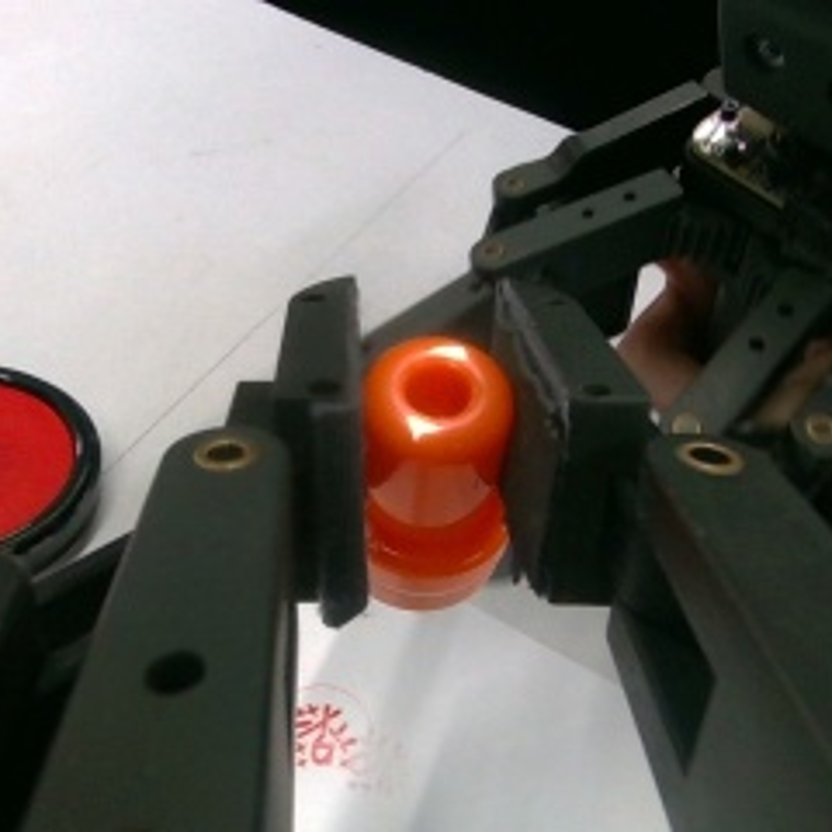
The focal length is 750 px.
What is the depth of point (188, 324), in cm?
26.3
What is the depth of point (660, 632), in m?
0.078
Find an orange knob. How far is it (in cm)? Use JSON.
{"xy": [438, 390], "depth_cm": 9.7}
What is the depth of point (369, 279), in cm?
30.8
